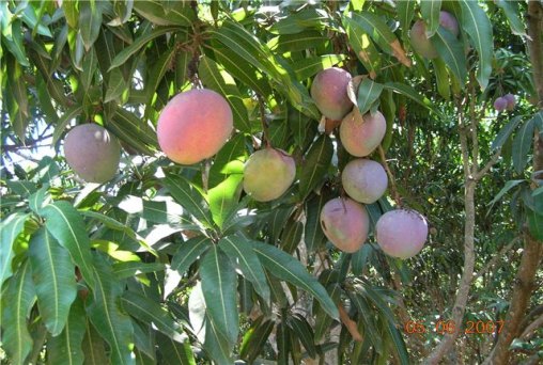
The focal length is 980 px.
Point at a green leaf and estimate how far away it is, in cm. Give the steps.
Location: (52, 280)
Opposite edges: (44, 227), (60, 332)
Span in the image = sqrt((60 - 44)^2 + (332 - 227)^2) = 106 px
Actual span ≈ 14.2 cm
Distance from the camera = focal length * actual span / span in the image = 980 * 14.2 / 106 = 131.3 cm
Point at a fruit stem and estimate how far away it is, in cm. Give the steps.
Location: (390, 177)
Opposite edges: (379, 144), (400, 206)
Span in the image = sqrt((400 - 379)^2 + (206 - 144)^2) = 65 px
Actual span ≈ 12.2 cm
Distance from the camera = focal length * actual span / span in the image = 980 * 12.2 / 65 = 183.9 cm
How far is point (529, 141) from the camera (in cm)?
227.4
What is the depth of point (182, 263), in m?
1.544
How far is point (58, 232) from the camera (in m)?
1.322
